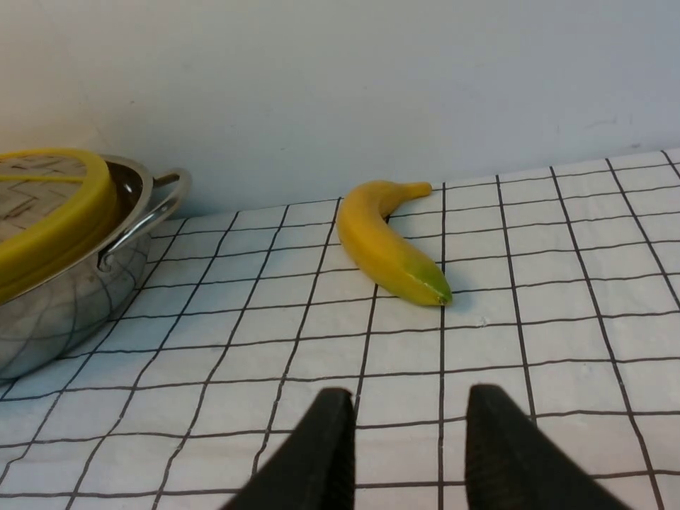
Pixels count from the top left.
Relative to the camera, the spot at 527,22 sits at a depth of 19 inches.
Relative to the camera, the spot at 257,450 sits at a depth of 13 inches.
Relative to the camera, the spot at 472,370 sits at a depth of 14 inches.
Relative to the camera, the spot at 581,85 sits at a depth of 20 inches.
Relative to the camera, the spot at 275,307 sits at a depth of 18 inches.
